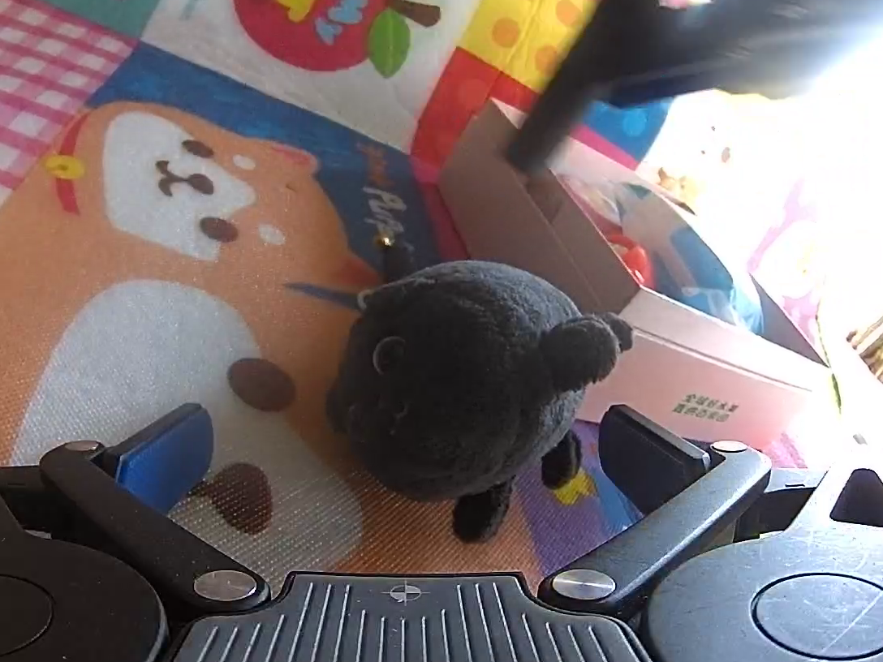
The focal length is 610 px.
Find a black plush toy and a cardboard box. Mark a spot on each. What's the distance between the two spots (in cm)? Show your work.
Black plush toy: at (466, 372), depth ≈ 14.3 cm
Cardboard box: at (709, 380), depth ≈ 25.7 cm
Gap in the image plane ≈ 13.3 cm
Depth gap = 25.7 - 14.3 = 11.4 cm
Straight-line distance = sqrt(gap in the image plane^2 + depth gap^2) = sqrt(13.3^2 + 11.4^2) = 17.5 cm
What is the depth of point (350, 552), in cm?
15.0
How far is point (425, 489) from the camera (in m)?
0.148
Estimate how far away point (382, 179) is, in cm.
35.8
